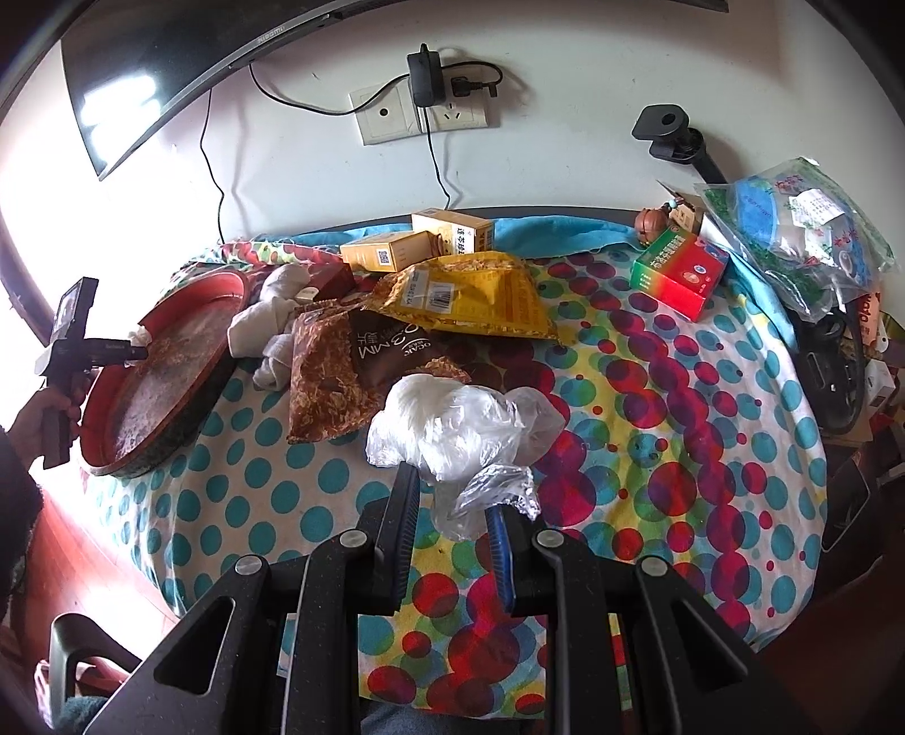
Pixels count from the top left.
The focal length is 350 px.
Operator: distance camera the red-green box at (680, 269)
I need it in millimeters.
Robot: 246 mm
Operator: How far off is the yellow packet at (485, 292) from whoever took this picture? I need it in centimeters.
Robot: 24.8 cm
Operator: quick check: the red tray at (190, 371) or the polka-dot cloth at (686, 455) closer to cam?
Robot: the polka-dot cloth
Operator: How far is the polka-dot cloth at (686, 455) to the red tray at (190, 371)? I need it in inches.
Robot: 18.9 in
